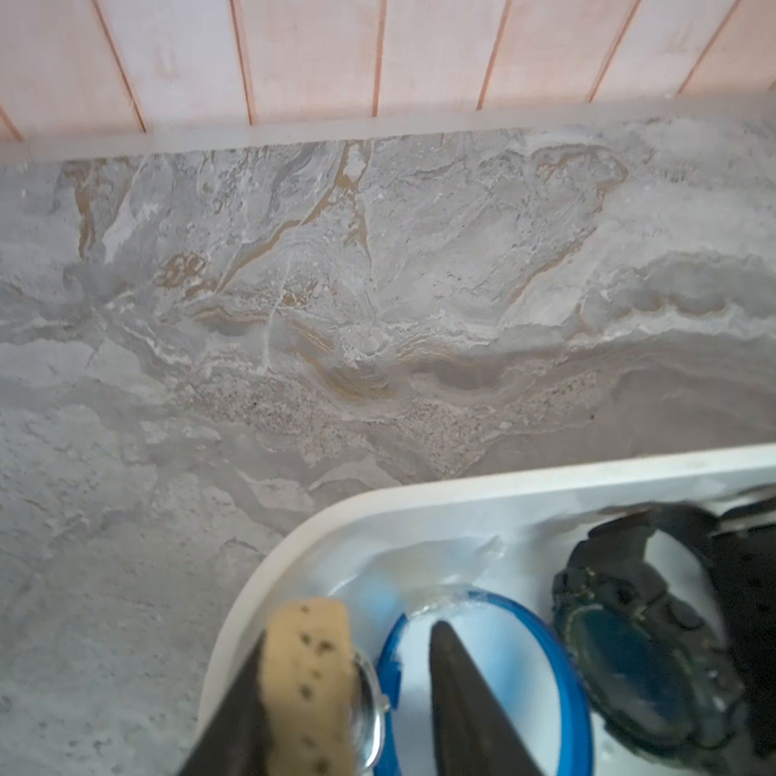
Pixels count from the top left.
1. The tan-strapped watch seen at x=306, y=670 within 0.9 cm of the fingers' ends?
No.
